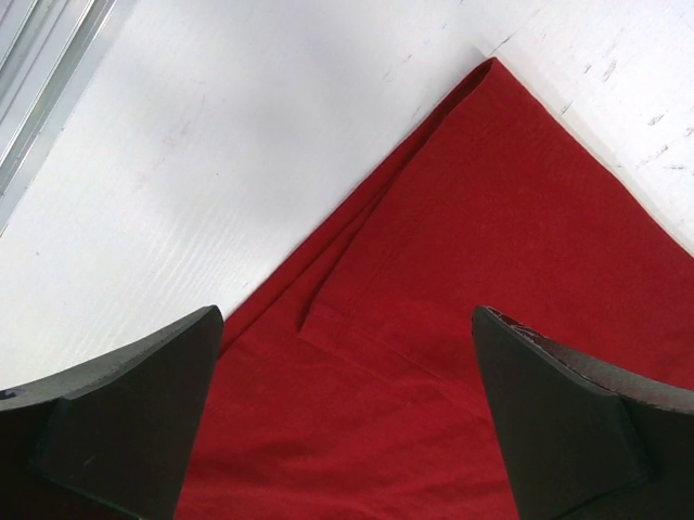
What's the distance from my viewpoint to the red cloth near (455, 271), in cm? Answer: about 23.1cm
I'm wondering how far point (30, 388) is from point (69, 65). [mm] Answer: about 186mm
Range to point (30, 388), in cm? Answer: about 8.0cm
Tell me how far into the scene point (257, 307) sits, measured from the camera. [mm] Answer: about 236mm
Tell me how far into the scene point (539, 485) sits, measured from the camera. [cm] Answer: about 9.8cm
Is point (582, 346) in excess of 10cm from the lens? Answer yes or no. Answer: yes
